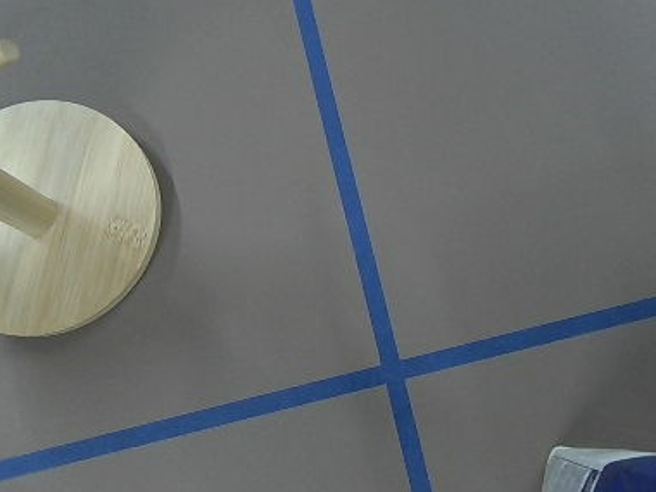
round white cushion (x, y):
not in view
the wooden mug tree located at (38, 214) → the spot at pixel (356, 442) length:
7.8 in
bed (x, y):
no bed in this image
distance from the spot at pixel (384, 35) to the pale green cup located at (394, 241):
can't see any pale green cup
